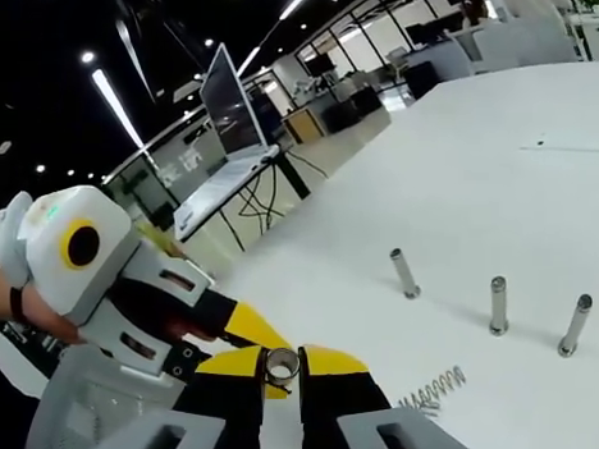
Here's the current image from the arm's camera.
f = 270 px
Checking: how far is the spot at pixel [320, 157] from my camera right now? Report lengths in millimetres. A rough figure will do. 3894 mm
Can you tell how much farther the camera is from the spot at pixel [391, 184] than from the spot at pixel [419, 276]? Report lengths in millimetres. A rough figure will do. 201 mm
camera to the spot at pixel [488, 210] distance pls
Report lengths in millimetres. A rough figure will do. 275 mm
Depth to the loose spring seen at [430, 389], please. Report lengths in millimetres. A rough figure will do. 163 mm
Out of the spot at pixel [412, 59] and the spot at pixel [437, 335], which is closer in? The spot at pixel [437, 335]
